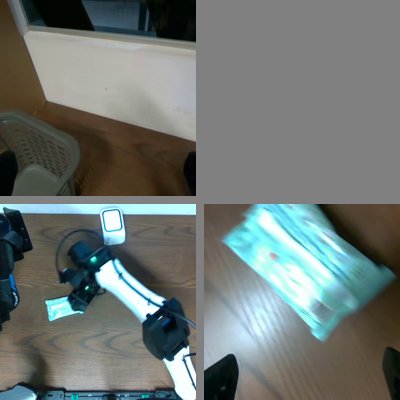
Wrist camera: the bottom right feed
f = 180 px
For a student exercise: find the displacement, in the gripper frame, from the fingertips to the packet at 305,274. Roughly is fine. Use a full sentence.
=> To land the fingertips on the packet at 305,274, translate the gripper 0 centimetres left, 3 centimetres up and 7 centimetres forward.
